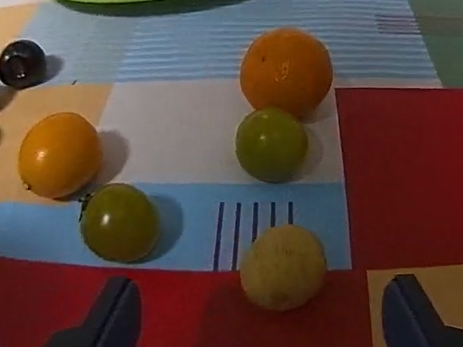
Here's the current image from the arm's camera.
From this photo, how wide is the green round fruit seen at <269, 137>? Tell me briefly.
The green round fruit seen at <269, 137>: about 2.8 cm.
From this photo, how wide is the yellow fruit seen at <283, 266>? Tell me briefly.
The yellow fruit seen at <283, 266>: about 2.7 cm.
